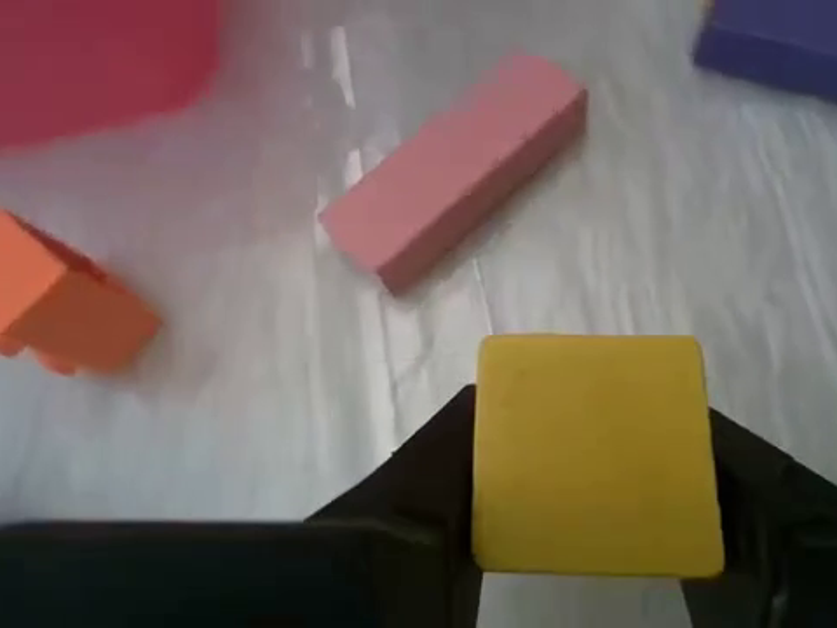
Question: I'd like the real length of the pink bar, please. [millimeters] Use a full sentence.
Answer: The longest side of the pink bar is approximately 75 mm.

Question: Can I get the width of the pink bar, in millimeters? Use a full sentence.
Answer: In reality, the pink bar is 30 mm wide.

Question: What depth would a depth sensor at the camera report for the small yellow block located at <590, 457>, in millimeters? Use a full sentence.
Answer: From the look of it, the small yellow block located at <590, 457> is 66 mm from the camera.

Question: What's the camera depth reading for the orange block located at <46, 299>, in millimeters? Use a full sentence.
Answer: Seen from the camera, the orange block located at <46, 299> lies at a depth of 121 mm.

